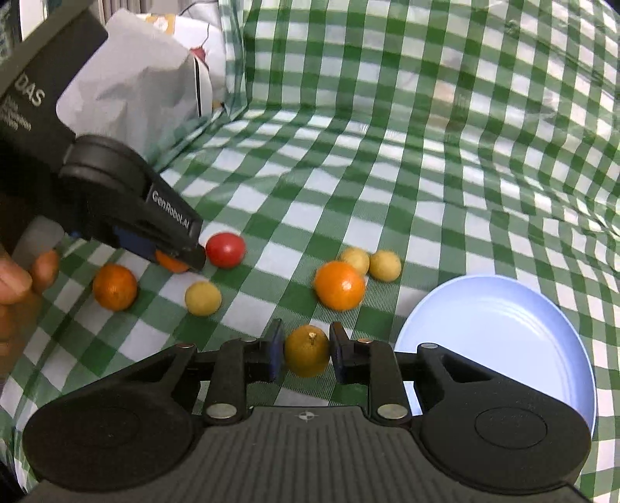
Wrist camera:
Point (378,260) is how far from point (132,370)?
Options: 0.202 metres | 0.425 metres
0.202 metres
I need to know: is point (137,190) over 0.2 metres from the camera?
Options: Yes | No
No
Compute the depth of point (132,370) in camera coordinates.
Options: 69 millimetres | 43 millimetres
69 millimetres
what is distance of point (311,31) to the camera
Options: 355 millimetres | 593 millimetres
355 millimetres
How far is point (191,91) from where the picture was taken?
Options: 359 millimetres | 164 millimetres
359 millimetres
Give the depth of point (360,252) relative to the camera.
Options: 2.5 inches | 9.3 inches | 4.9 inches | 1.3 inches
9.3 inches
